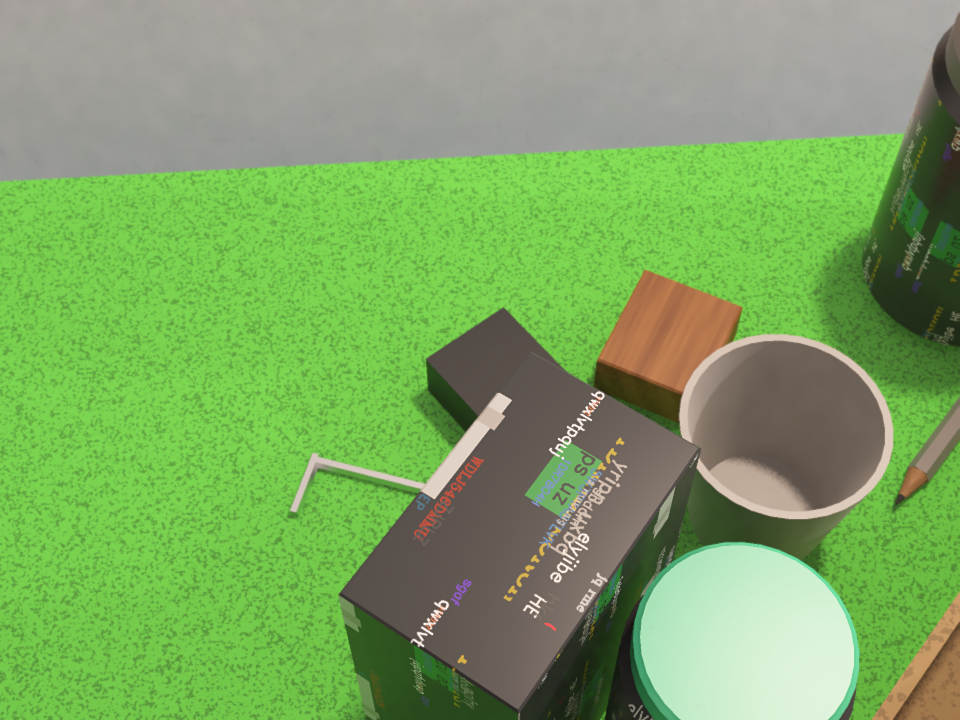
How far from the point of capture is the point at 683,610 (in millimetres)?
442

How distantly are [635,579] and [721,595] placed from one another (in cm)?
3.1

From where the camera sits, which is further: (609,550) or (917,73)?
(917,73)

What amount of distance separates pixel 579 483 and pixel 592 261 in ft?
0.845

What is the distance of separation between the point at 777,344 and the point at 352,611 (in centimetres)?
22.5

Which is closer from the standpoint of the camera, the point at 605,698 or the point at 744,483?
the point at 605,698

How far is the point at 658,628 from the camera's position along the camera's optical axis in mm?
439

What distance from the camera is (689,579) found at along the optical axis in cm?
44.8

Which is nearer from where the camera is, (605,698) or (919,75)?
(605,698)

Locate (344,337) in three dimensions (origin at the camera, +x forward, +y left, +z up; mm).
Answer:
(661, 62, 10)

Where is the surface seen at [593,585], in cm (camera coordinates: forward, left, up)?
(42.3, -3.3, -6.6)

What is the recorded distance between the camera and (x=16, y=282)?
679 millimetres

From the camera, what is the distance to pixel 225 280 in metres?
0.679

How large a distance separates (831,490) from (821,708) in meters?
0.181

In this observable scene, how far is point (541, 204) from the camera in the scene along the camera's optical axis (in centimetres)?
70.1

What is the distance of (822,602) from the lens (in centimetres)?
44.3

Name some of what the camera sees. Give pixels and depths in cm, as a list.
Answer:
- cup [781,442]: 61.3 cm
- hex key [345,470]: 62.0 cm

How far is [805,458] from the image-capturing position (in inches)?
24.01
